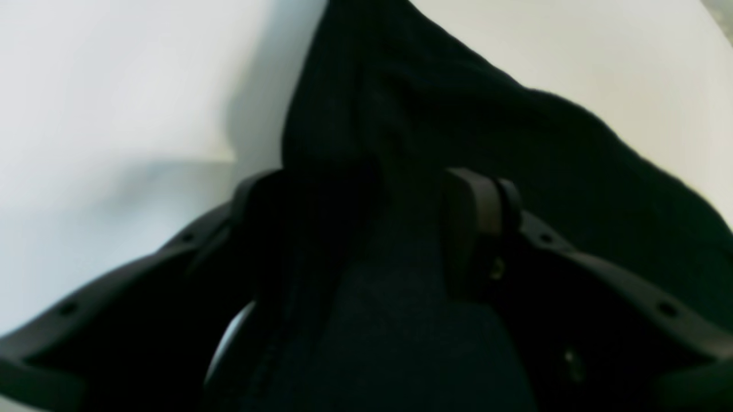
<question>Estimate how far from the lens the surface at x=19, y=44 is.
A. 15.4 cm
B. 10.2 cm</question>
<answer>B</answer>
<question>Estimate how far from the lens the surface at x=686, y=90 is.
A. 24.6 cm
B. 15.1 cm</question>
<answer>A</answer>
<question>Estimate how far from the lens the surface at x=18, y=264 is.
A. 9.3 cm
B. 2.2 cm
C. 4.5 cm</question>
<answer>A</answer>
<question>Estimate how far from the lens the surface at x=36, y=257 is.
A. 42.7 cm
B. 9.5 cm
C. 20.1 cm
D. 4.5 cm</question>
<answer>B</answer>
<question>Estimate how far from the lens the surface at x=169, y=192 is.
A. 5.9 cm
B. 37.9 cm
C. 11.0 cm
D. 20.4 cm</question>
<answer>C</answer>
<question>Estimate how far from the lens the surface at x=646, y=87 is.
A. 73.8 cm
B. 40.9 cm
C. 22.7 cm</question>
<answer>C</answer>
